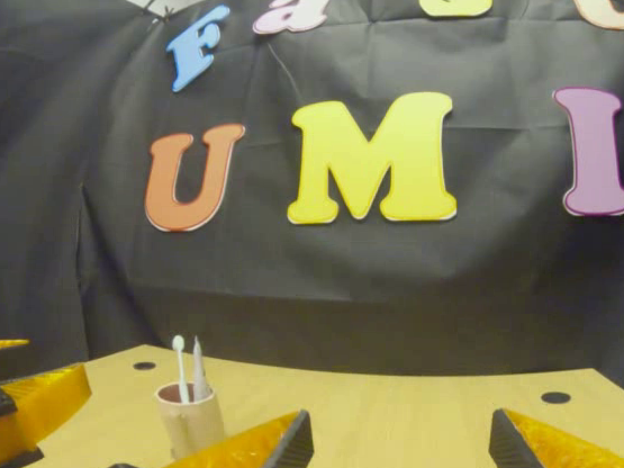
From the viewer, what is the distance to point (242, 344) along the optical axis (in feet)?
2.456

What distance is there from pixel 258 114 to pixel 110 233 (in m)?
0.549

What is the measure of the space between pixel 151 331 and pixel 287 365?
1.305 ft

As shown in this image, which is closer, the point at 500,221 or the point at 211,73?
the point at 500,221

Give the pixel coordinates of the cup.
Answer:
(189, 417)

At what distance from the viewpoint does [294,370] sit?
702 mm

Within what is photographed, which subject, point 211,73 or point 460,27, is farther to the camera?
point 211,73

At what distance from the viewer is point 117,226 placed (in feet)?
2.985

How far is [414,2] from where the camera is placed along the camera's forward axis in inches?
28.86

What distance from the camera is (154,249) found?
85.7 centimetres

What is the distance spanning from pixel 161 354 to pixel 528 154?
94.1 cm

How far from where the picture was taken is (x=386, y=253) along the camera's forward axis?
2.147ft

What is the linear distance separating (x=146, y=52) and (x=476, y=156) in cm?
116.2

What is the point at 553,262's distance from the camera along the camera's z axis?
538 mm

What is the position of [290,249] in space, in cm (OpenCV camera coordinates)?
(-4.4, 3.4, 72.8)

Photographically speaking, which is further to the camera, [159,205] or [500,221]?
[159,205]

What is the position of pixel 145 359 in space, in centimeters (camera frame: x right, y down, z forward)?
(-41.2, 31.1, 73.6)

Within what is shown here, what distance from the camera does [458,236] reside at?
1.999 feet
